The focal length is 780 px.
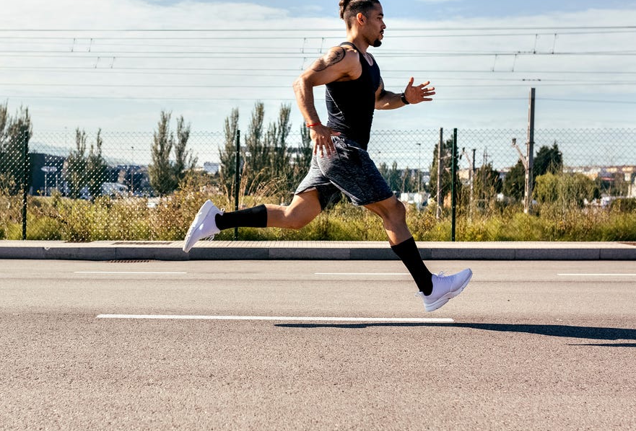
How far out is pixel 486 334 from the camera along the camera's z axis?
15.7 feet

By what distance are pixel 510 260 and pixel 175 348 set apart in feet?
24.2

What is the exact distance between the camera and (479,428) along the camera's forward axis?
117 inches

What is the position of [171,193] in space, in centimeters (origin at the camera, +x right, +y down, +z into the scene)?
(-248, -37, 1314)

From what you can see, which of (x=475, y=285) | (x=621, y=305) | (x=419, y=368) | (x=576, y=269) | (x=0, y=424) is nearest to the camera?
(x=0, y=424)

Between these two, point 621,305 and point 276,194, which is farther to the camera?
point 276,194

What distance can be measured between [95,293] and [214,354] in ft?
8.82

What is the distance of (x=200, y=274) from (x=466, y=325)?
3.88 metres

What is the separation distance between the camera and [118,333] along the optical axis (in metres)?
4.66

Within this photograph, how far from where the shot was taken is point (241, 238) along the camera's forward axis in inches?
495

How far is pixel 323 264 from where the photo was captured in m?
9.84

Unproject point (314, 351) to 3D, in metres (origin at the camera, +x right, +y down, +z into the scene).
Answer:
(-0.02, 0.73, 4.24)

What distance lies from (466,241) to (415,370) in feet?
30.8

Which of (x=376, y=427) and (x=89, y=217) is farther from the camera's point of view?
(x=89, y=217)

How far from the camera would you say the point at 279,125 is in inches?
1849

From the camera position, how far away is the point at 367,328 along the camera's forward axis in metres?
4.92

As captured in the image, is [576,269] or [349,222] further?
[349,222]

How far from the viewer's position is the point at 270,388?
11.4ft

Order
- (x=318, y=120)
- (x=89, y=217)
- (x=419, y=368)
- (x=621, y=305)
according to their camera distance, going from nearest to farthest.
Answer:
(x=419, y=368) < (x=318, y=120) < (x=621, y=305) < (x=89, y=217)

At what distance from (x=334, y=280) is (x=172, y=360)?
156 inches

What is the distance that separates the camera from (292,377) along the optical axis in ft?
12.1

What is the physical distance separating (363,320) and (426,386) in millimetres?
1707

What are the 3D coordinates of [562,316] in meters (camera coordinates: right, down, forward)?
(1.70, 0.71, 5.53)
